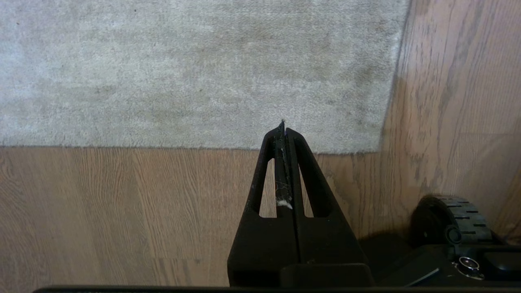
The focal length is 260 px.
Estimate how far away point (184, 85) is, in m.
0.468
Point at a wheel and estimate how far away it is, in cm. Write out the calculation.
Location: (442, 212)
Edge pixels: (410, 221), (484, 218)
Size in the image = sqrt((484 - 410)^2 + (221 - 218)^2) = 74 px
Real size ≈ 13.4 cm
Depth = focal length * real size / size in the image = 260 * 13.4 / 74 = 47.1 cm
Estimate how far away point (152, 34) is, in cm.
43.9
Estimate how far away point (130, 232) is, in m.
0.615
